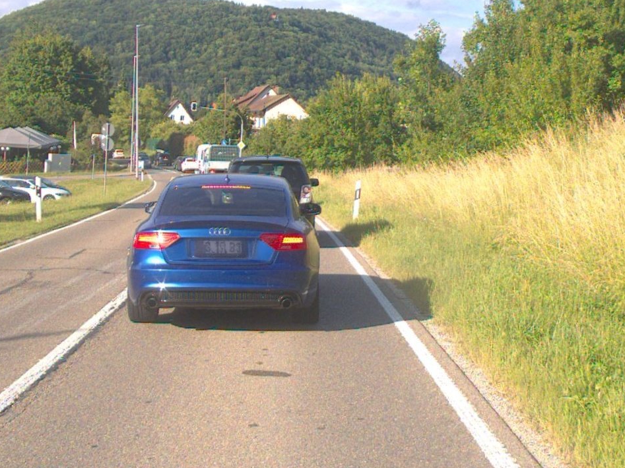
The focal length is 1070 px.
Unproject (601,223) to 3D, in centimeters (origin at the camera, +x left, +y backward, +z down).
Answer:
(-314, -1153, -11)

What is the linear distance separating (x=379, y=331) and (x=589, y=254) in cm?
312

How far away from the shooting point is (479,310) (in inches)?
398

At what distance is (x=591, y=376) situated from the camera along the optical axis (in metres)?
6.85

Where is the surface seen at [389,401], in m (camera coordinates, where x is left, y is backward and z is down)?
(-0.50, -6.96, 1.03)

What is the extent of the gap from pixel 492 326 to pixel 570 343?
184 centimetres

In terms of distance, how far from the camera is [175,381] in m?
7.57

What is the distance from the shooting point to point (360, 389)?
741cm

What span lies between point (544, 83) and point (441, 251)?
38.2 ft

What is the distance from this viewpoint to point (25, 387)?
7.29 meters

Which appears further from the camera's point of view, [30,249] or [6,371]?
[30,249]

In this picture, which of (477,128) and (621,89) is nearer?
(477,128)

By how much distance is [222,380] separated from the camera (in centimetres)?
755

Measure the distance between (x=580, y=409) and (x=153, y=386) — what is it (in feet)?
9.43

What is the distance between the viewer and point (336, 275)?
1466 cm

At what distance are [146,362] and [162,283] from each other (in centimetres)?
113

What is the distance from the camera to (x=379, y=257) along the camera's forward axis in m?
16.8

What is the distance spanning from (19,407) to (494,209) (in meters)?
13.2

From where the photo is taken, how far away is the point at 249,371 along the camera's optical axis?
7926mm

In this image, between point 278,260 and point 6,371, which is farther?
point 278,260

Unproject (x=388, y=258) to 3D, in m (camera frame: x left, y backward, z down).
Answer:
(-1.16, -16.34, 0.36)

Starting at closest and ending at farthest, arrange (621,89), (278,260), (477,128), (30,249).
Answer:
1. (278,260)
2. (30,249)
3. (477,128)
4. (621,89)

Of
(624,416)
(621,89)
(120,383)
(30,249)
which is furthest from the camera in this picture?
(621,89)
